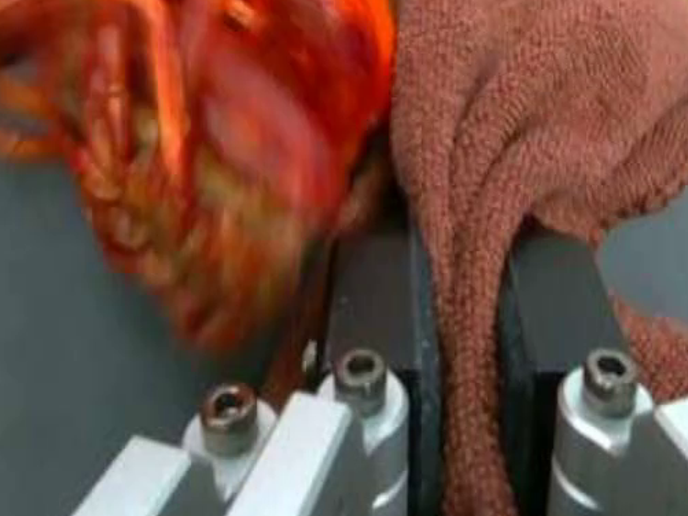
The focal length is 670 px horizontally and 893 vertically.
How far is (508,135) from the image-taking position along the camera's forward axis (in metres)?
0.123

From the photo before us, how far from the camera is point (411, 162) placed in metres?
0.120

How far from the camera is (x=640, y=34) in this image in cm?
13.3

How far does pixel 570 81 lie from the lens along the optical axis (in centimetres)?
12.8

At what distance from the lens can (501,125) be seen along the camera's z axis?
12.2 cm

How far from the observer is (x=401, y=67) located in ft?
0.417

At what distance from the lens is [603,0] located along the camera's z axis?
0.133 metres
